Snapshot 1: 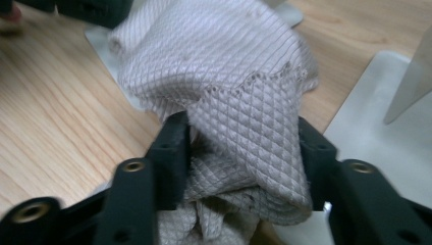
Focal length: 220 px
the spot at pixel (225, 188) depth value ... 8.0 cm.
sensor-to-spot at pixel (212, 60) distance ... 8.6 cm.
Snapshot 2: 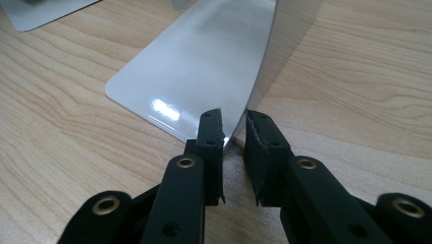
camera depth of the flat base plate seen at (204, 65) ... 14.2 cm.
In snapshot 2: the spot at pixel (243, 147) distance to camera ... 11.2 cm.
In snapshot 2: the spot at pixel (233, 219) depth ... 9.6 cm.
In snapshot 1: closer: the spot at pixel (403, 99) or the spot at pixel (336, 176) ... The spot at pixel (336, 176).
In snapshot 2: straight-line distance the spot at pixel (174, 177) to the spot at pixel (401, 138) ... 12.0 cm.
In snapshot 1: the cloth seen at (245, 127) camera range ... 7.7 cm.
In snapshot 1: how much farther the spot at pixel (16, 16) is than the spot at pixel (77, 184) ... 4.9 cm.
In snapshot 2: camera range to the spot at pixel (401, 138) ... 11.4 cm.
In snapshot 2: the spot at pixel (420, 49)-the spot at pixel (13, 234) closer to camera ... The spot at pixel (13, 234).
